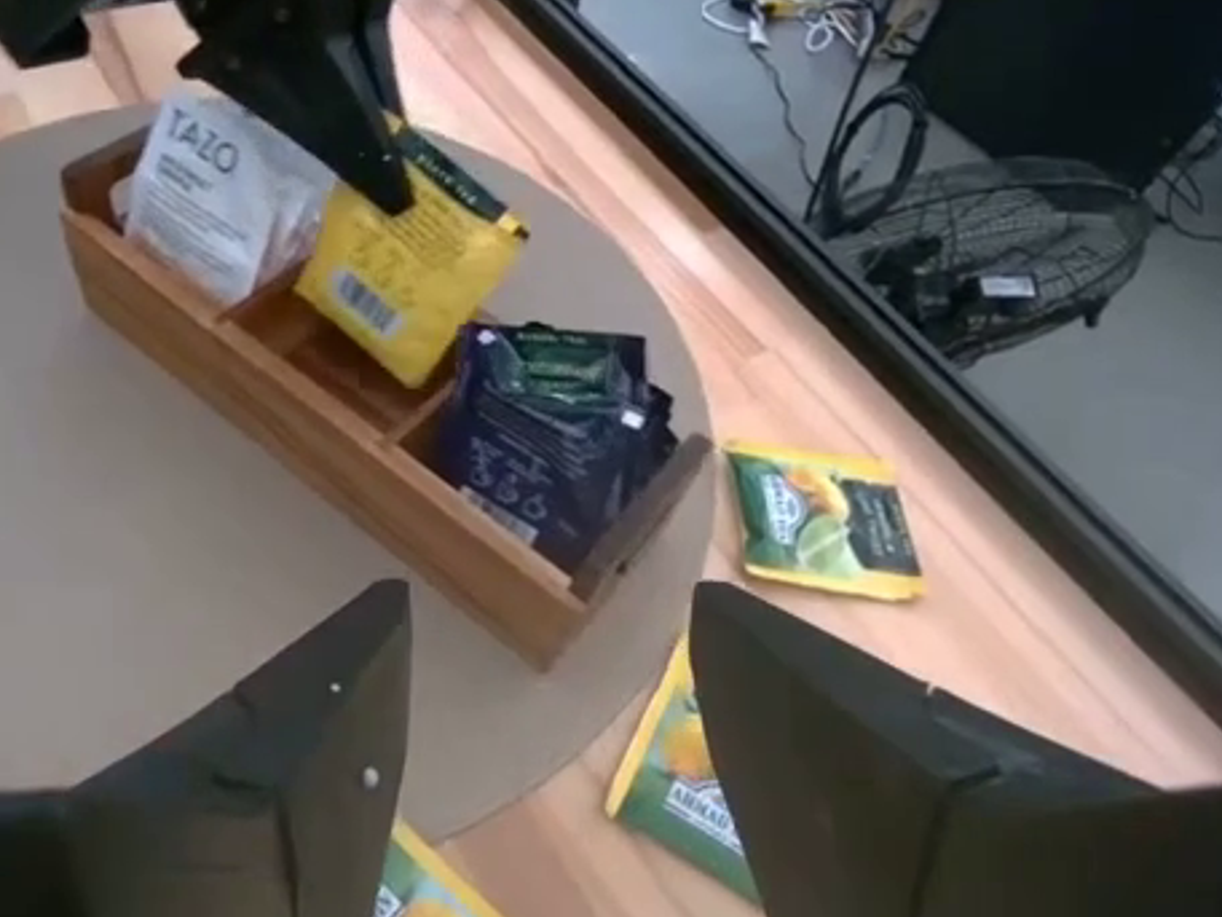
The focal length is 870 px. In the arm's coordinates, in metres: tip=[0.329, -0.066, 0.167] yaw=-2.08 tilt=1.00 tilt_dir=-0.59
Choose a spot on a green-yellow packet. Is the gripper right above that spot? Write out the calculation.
Green-yellow packet: pixel (430, 910)
Spot straight below the gripper: (443, 893)
Error right in the image ≈ -0.004 m
Error up in the image ≈ -0.005 m
Image right, in the arm's axes = (cos(yaw), sin(yaw)) = (cos(-2.08), sin(-2.08)) = (-0.487, -0.873)
Image up, in the arm's axes = (-sin(yaw), cos(yaw)) = (0.873, -0.487)
Move = error right * image right + error up * image up = -0.004 * (-0.487, -0.873) + (-0.005) * (0.873, -0.487) = (-0.002, 0.006) m
Target = tip + move = (0.329, -0.066) + (-0.002, 0.006) = (0.327, -0.060) m
Distance to move = sqrt((-0.002)^2 + 0.006^2) = 0.006 m
Lined up (within 0.02 m)? 0.006 < 0.02, so yes
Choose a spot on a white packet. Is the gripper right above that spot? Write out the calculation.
White packet: pixel (229, 186)
Spot straight below the gripper: (443, 893)
Error right in the image ≈ -0.089 m
Error up in the image ≈ 0.213 m
Image right, in the arm's axes = (cos(yaw), sin(yaw)) = (cos(-2.08), sin(-2.08)) = (-0.487, -0.873)
Image up, in the arm's axes = (-sin(yaw), cos(yaw)) = (0.873, -0.487)
Move = error right * image right + error up * image up = -0.089 * (-0.487, -0.873) + 0.213 * (0.873, -0.487) = (0.229, -0.026) m
Target = tip + move = (0.329, -0.066) + (0.229, -0.026) = (0.558, -0.092) m
Distance to move = sqrt(0.229^2 + (-0.026)^2) = 0.230 m
Lined up (within 0.02 m)? 0.230 >= 0.02, so no
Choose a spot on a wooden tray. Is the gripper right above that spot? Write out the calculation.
Wooden tray: pixel (258, 355)
Spot straight below the gripper: (443, 893)
Error right in the image ≈ -0.073 m
Error up in the image ≈ 0.159 m
Image right, in the arm's axes = (cos(yaw), sin(yaw)) = (cos(-2.08), sin(-2.08)) = (-0.487, -0.873)
Image up, in the arm's axes = (-sin(yaw), cos(yaw)) = (0.873, -0.487)
Move = error right * image right + error up * image up = -0.073 * (-0.487, -0.873) + 0.159 * (0.873, -0.487) = (0.174, -0.014) m
Target = tip + move = (0.329, -0.066) + (0.174, -0.014) = (0.503, -0.080) m
Distance to move = sqrt(0.174^2 + (-0.014)^2) = 0.175 m
Lined up (within 0.02 m)? 0.175 >= 0.02, so no
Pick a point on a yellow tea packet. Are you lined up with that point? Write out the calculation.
Yellow tea packet: pixel (400, 274)
Spot straight below the gripper: (443, 893)
Error right in the image ≈ -0.026 m
Error up in the image ≈ 0.185 m
Image right, in the arm's axes = (cos(yaw), sin(yaw)) = (cos(-2.08), sin(-2.08)) = (-0.487, -0.873)
Image up, in the arm's axes = (-sin(yaw), cos(yaw)) = (0.873, -0.487)
Move = error right * image right + error up * image up = -0.026 * (-0.487, -0.873) + 0.185 * (0.873, -0.487) = (0.174, -0.067) m
Target = tip + move = (0.329, -0.066) + (0.174, -0.067) = (0.503, -0.133) m
Distance to move = sqrt(0.174^2 + (-0.067)^2) = 0.186 m
Lined up (within 0.02 m)? 0.186 >= 0.02, so no
